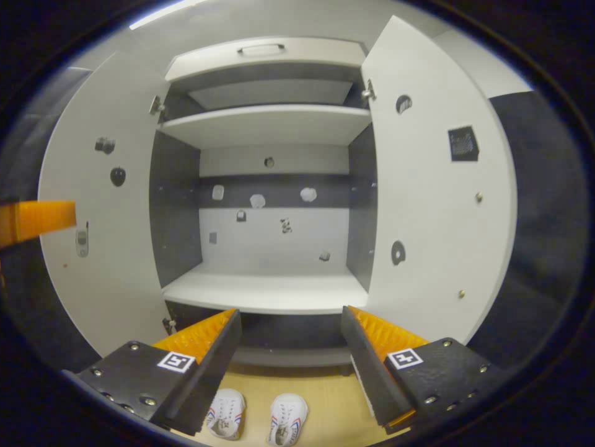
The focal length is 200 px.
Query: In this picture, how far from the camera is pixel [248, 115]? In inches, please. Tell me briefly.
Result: Its depth is about 12.8 inches.
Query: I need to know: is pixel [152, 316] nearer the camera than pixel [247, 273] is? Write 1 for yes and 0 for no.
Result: 1
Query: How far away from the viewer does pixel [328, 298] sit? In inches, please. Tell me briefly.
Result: Looks like 16.5 inches.
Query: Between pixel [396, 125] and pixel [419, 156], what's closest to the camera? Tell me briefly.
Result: Going with pixel [419, 156].
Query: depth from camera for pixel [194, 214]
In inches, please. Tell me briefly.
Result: That's 22.6 inches.
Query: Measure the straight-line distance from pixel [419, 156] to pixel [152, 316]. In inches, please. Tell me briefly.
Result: Straight line: 22.3 inches.
